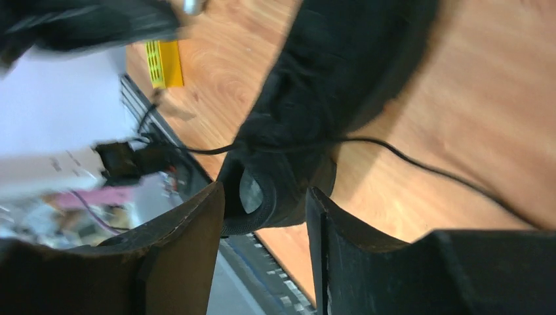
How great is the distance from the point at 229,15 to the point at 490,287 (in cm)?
38.6

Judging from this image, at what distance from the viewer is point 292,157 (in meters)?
0.207

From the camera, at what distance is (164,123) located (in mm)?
603

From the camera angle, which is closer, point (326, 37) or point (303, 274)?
point (326, 37)

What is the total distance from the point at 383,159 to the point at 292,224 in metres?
0.121

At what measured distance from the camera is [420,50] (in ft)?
0.634

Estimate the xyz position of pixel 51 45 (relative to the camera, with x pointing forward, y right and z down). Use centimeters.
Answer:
(15.7, -12.7, -6.2)

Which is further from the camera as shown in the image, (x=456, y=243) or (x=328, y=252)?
(x=328, y=252)

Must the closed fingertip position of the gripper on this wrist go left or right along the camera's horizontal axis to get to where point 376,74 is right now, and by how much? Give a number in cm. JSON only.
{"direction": "right", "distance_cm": 7.3}

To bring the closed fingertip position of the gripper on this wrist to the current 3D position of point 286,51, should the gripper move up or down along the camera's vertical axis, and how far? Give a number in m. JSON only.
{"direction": "up", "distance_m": 0.091}

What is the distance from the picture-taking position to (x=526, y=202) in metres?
0.178

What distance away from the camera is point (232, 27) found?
356 mm

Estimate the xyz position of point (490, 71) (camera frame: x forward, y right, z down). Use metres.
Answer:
(0.176, 0.136, -0.054)

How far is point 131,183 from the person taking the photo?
534mm

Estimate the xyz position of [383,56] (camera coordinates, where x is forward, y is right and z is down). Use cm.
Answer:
(17.8, 6.9, -6.3)

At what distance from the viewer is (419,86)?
8.23 inches

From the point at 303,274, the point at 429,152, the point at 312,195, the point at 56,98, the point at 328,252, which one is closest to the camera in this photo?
the point at 328,252

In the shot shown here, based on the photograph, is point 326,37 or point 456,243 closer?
point 456,243

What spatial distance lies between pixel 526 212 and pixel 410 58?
4.91 inches

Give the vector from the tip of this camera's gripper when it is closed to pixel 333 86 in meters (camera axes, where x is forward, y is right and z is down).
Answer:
(0.034, 0.044, -0.063)

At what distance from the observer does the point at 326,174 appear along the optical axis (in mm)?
270

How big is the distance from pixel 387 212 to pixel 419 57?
0.132 metres

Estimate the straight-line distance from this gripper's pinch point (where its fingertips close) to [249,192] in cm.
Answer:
14.6

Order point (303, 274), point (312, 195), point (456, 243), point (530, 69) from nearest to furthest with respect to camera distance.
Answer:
point (456, 243)
point (312, 195)
point (530, 69)
point (303, 274)

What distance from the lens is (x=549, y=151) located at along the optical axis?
165 mm

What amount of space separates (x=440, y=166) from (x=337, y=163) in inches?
3.74

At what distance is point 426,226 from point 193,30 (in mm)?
401
